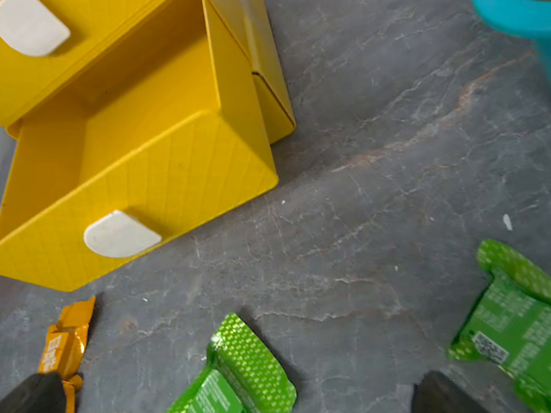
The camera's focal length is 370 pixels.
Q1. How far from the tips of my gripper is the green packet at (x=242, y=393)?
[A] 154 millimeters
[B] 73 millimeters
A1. [A] 154 millimeters

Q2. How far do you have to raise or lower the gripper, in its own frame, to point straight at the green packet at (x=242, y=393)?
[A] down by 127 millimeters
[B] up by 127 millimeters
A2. [A] down by 127 millimeters

